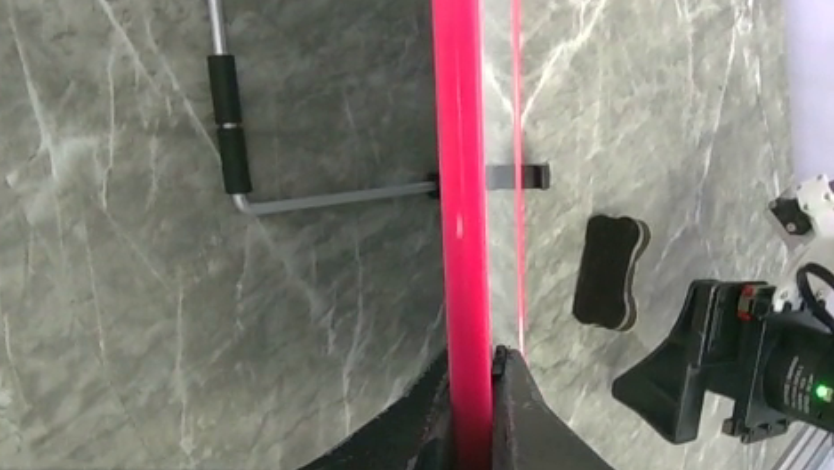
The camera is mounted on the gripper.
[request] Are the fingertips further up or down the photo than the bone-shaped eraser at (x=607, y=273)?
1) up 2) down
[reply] 2
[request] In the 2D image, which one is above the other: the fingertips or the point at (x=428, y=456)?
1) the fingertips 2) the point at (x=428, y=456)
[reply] 1
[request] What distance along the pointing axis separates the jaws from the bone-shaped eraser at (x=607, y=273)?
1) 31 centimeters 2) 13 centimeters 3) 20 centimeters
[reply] 3
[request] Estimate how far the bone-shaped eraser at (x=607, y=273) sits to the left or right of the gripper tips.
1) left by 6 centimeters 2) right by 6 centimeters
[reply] 2
